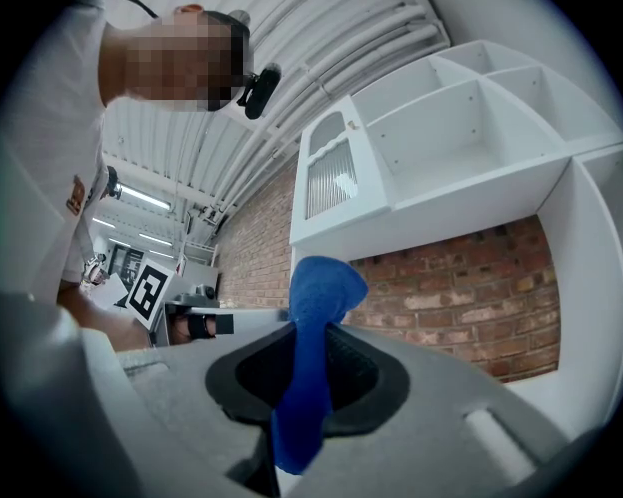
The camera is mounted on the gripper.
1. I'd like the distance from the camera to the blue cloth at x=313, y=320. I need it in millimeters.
98 millimeters.
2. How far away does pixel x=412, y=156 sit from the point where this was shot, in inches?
17.3 inches.
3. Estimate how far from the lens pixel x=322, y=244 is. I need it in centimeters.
44.4 centimeters.
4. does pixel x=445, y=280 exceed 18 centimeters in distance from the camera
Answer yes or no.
Yes.
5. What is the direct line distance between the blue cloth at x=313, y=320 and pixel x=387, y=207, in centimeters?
25.2 centimeters.
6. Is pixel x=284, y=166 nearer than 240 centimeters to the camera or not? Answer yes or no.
Yes.
